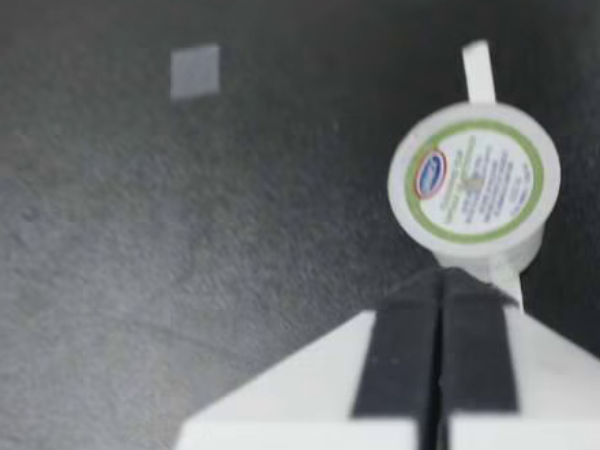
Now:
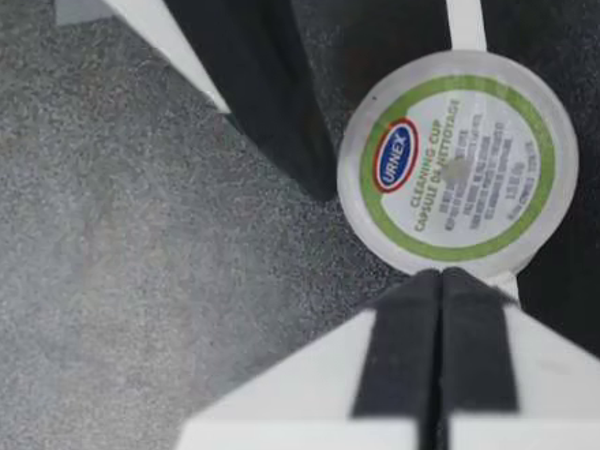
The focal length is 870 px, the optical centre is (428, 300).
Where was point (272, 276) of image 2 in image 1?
[332, 277]
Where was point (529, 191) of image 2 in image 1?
[525, 197]
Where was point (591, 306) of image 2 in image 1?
[575, 296]
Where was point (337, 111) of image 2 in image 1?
[384, 157]
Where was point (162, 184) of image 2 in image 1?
[251, 212]
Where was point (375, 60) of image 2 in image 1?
[413, 121]
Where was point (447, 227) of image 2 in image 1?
[467, 221]
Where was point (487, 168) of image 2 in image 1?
[495, 182]
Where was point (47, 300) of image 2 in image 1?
[158, 296]
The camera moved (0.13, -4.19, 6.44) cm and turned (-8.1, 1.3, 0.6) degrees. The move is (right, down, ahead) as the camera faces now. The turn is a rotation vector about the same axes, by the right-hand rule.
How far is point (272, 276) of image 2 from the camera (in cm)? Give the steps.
Same point in image 1: (332, 277)
Lens distortion: small
Without the rotation = (332, 277) rotated by (8.1, -1.3, -0.6) degrees = (310, 154)
Shift in y = 154 - 276 = -122 px
Pixels from centre = 154 - 300 = -146 px
Depth = (focal length * move down - pixels from centre * move ahead) / shift = (870 * (-4.19) - (-146) * 6.44) / (-122) = (-3645.3 - (-940.24)) / (-122) = -2705.06 / (-122) = 22.2 cm
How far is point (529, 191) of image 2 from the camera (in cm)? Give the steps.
Same point in image 1: (525, 197)
Lens distortion: small
Without the rotation = (525, 197) rotated by (8.1, -1.3, -0.6) degrees = (506, 69)
Shift in y = 69 - 191 = -122 px
Pixels from centre = 69 - 300 = -231 px
Depth = (focal length * move down - pixels from centre * move ahead) / shift = (870 * (-4.19) - (-231) * 6.44) / (-122) = (-3645.3 - (-1487.64)) / (-122) = -2157.66 / (-122) = 17.7 cm
